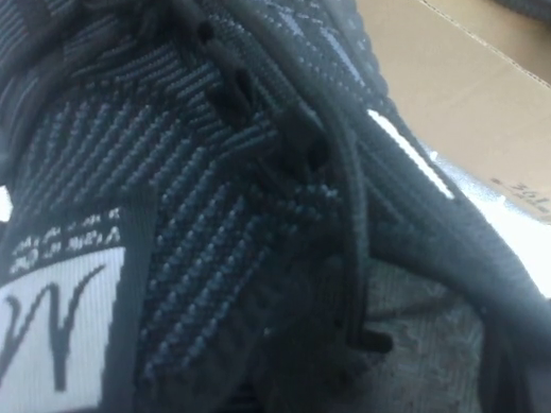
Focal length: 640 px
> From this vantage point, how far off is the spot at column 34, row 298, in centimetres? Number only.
10.0
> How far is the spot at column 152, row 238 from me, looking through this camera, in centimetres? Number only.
10.4
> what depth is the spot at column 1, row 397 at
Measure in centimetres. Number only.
9.1
